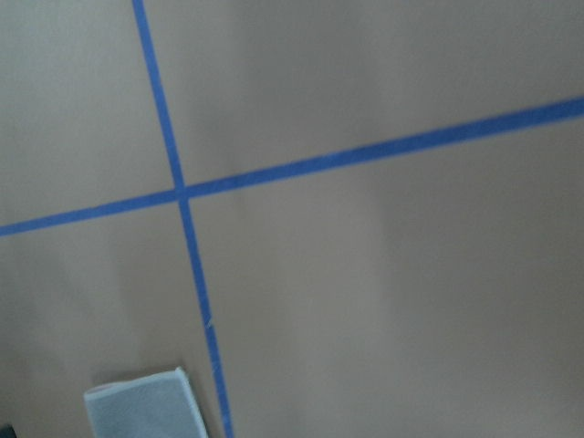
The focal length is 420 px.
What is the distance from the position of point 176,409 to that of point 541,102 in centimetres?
35.1

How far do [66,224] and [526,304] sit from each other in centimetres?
37.6

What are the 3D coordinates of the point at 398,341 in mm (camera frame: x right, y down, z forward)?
(71, 83, 280)

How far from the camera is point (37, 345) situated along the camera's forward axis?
425 mm

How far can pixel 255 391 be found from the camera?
0.33 m

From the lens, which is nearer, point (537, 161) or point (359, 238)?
point (537, 161)

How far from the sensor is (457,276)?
0.854 ft

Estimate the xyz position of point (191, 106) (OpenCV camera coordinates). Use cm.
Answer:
(-7.7, -8.4, 31.9)

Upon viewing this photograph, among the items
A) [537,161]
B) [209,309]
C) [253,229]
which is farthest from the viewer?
[209,309]

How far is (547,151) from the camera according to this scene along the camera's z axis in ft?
0.76

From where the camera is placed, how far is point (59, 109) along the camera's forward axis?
37.3 centimetres

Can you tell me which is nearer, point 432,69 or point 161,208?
point 432,69

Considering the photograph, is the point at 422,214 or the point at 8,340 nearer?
the point at 422,214

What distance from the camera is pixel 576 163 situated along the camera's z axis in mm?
229

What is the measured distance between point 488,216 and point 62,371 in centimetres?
41.1

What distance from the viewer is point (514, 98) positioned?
0.774ft

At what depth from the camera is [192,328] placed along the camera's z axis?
344 mm

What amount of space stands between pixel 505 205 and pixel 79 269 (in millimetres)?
354

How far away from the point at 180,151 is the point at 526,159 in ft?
0.78

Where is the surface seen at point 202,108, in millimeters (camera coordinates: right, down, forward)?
(-68, -82, 316)

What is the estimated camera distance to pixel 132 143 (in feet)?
1.13

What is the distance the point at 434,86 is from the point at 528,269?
121mm

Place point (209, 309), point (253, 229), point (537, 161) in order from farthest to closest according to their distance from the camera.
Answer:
point (209, 309), point (253, 229), point (537, 161)
